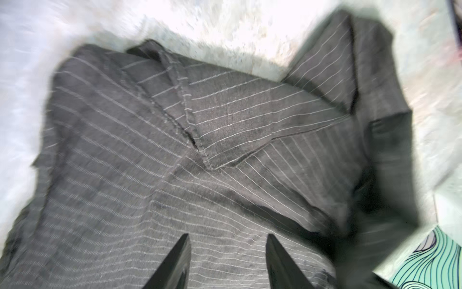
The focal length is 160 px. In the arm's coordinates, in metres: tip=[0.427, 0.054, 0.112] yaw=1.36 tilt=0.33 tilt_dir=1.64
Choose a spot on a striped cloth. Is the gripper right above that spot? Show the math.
Striped cloth: at (183, 146)
Spot straight below the gripper: (198, 162)
Offset right in the picture: about -0.015 m
Offset up in the picture: about 0.020 m
Picture right, in the arm's axes = (cos(yaw), sin(yaw)) = (cos(1.36), sin(1.36)) = (0.209, 0.978)
Picture up, in the arm's axes = (-sin(yaw), cos(yaw)) = (-0.978, 0.209)
Move = offset right * picture right + offset up * picture up = -0.015 * (0.209, 0.978) + 0.020 * (-0.978, 0.209) = (-0.023, -0.010) m
Target = tip + move = (0.427, 0.054) + (-0.023, -0.010) = (0.404, 0.044) m
Length of the move = sqrt((-0.023)^2 + (-0.010)^2) = 0.025 m
Lined up (within 0.02 m)? 0.025 >= 0.02, so no
